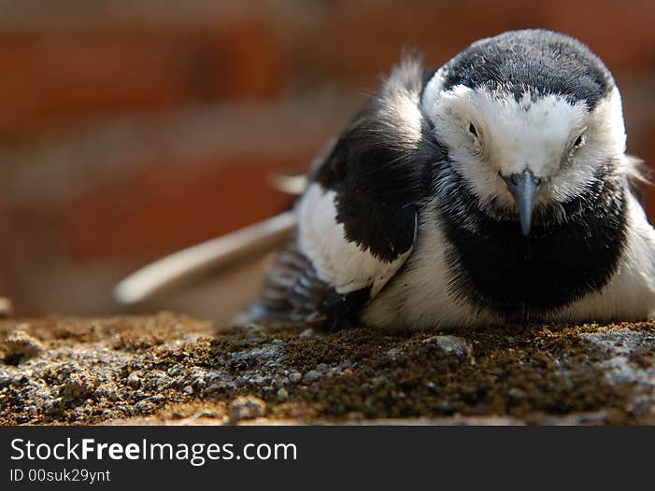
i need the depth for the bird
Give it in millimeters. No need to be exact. 217
